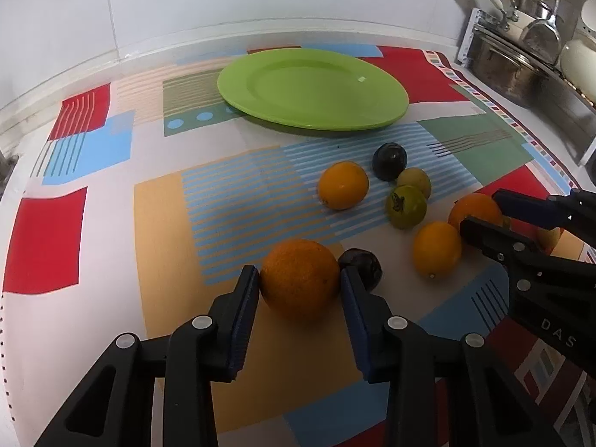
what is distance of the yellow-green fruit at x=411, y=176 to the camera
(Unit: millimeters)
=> 180mm from the camera.
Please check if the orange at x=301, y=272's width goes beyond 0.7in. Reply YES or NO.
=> YES
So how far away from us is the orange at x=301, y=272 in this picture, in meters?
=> Looks like 0.105m.
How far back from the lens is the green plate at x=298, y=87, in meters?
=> Maybe 0.290m.
